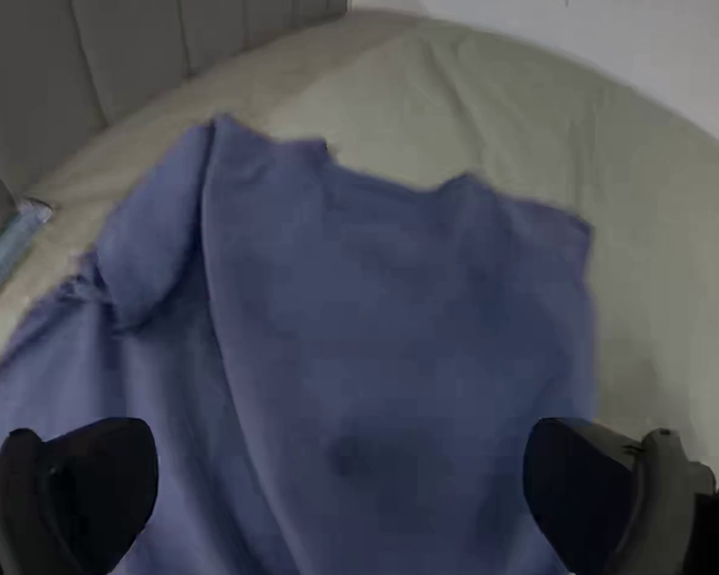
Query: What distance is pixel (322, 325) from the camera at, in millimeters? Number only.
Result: 176
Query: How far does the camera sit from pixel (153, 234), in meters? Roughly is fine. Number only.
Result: 0.18
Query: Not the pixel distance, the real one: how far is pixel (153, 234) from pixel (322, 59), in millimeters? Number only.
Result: 412
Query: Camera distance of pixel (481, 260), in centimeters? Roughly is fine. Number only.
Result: 21
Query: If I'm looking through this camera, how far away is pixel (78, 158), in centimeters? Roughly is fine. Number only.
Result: 28
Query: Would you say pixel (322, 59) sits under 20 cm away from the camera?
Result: No
